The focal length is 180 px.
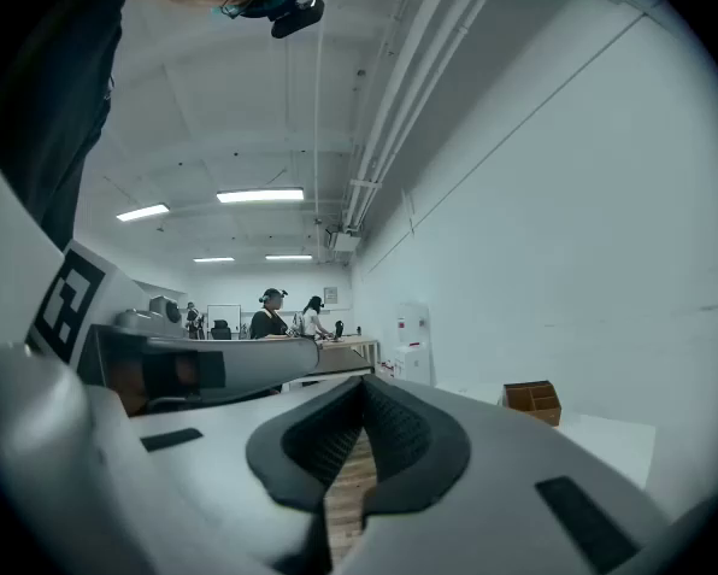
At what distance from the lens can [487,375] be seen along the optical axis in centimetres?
99.9

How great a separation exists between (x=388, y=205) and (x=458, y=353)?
2.270 metres

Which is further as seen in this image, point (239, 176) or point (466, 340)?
point (239, 176)

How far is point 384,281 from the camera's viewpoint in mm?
2959

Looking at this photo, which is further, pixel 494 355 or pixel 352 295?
pixel 352 295

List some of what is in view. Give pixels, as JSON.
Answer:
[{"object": "brown wooden organizer", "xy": [533, 399]}]

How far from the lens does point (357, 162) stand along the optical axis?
212.0 cm

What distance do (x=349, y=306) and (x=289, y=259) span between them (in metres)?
2.391

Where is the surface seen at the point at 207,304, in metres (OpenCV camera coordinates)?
(-4.851, 0.557, 4.875)

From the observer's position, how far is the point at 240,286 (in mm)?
5151

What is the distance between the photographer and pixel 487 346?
102.2cm

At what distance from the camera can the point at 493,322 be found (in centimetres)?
98.8

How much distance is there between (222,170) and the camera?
91.13 inches

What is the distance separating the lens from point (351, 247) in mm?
4215

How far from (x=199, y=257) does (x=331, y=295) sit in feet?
14.548

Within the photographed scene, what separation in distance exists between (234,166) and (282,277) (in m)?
3.565

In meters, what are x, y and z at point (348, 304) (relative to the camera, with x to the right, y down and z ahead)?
(-0.323, 0.534, 5.700)

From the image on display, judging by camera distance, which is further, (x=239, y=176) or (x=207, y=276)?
(x=207, y=276)
